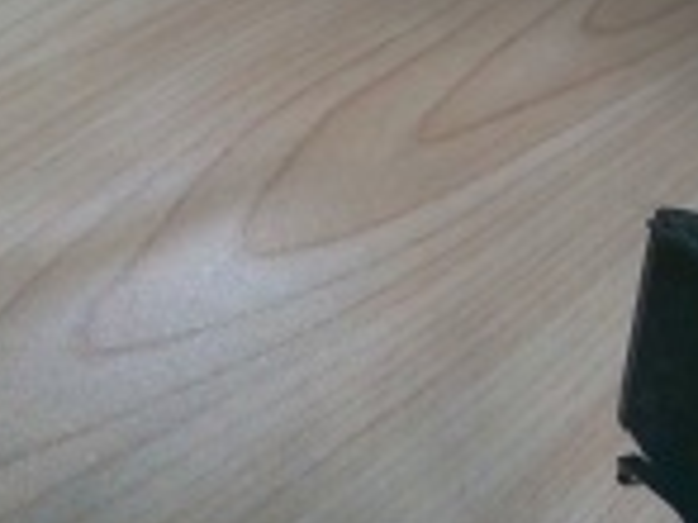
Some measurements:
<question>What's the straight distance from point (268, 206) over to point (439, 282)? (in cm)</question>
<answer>2.7 centimetres</answer>
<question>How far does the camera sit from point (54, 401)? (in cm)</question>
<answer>12.4 centimetres</answer>
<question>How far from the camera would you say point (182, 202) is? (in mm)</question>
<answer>148 millimetres</answer>
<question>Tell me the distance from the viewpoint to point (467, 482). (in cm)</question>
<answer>13.6 centimetres</answer>
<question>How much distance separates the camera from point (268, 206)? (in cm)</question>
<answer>15.2 centimetres</answer>
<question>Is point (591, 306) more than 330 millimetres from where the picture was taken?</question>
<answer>No</answer>
